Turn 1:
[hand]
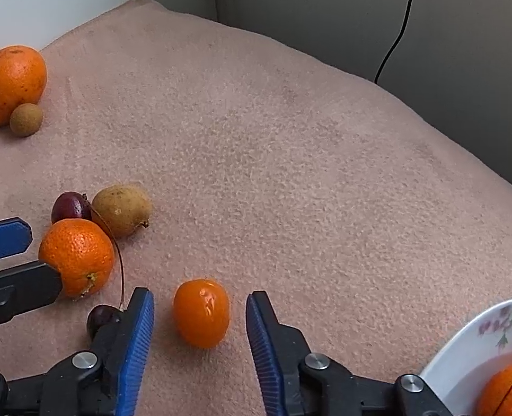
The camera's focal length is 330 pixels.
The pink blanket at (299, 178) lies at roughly 17.9 cm from the camera.
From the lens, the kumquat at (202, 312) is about 12.2 cm away.
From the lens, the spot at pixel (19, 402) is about 5.2 cm away.
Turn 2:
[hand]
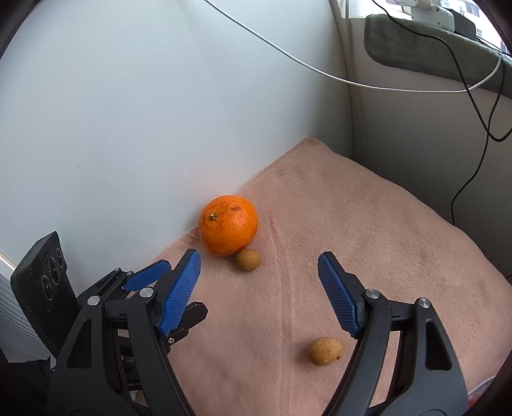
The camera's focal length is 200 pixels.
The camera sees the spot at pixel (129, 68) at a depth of 12.1 cm.
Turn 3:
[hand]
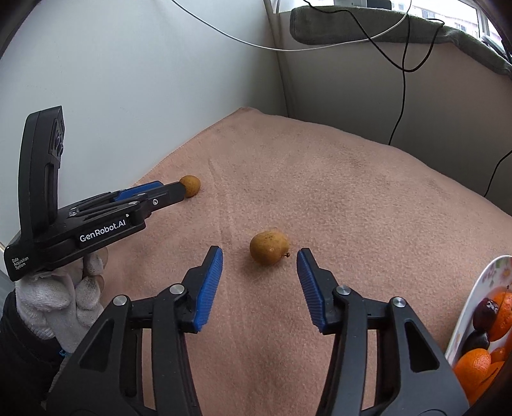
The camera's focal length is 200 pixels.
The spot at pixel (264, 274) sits 14.7 cm from the camera.
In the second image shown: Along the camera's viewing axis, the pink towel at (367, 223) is 19.3 cm out.
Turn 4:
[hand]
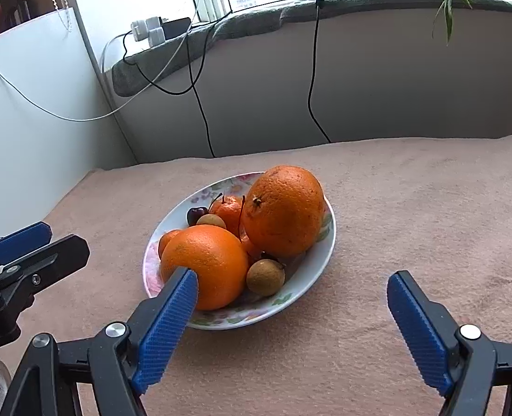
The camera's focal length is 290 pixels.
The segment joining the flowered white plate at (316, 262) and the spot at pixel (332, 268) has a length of 3.0 cm.
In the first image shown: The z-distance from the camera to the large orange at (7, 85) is 17.6 cm.
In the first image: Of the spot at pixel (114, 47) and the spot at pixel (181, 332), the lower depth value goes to the spot at pixel (181, 332).
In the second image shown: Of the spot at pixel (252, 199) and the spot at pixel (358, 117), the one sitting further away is the spot at pixel (358, 117).
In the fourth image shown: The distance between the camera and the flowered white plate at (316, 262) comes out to 20.6 cm.
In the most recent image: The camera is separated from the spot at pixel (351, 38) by 38.0 cm.
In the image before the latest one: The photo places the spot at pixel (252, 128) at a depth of 29.3 cm.
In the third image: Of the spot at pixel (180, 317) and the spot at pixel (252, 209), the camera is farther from the spot at pixel (252, 209).
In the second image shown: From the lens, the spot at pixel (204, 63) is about 16.2 cm away.
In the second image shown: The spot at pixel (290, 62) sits 21.7 cm from the camera.
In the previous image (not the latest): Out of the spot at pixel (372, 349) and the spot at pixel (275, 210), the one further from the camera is the spot at pixel (275, 210).
